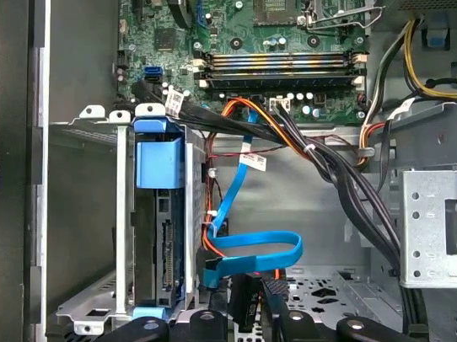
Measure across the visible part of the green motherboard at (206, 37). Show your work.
Actual span ≈ 24.4 cm
Edge pixels: (119, 35), (367, 42)
Span in the image = √((367 - 119)² + (42 - 35)²) = 248 px
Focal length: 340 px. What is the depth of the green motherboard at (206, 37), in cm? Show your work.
Depth = focal length · actual span / span in the image = 340 · 24.4 / 248 = 33.5 cm
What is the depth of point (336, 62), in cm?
31.3
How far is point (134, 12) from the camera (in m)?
0.336
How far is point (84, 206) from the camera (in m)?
0.270
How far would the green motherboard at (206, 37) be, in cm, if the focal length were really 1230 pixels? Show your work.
Depth = focal length · actual span / span in the image = 1230 · 24.4 / 248 = 121.0 cm
